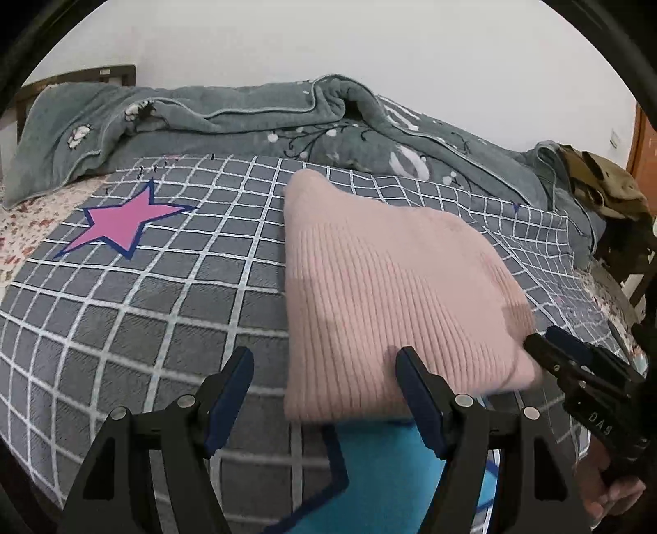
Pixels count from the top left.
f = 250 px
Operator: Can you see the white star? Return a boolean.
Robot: false
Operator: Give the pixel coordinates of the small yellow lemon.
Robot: not in frame
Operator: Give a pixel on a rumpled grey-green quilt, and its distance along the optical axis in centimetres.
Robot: (230, 123), 37.3 cm
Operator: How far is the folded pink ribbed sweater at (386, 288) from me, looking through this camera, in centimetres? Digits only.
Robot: 14.6
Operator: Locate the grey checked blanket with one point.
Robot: (123, 312)
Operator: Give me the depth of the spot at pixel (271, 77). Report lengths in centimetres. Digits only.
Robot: 61.9
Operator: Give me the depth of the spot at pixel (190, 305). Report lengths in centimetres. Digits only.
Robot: 15.9
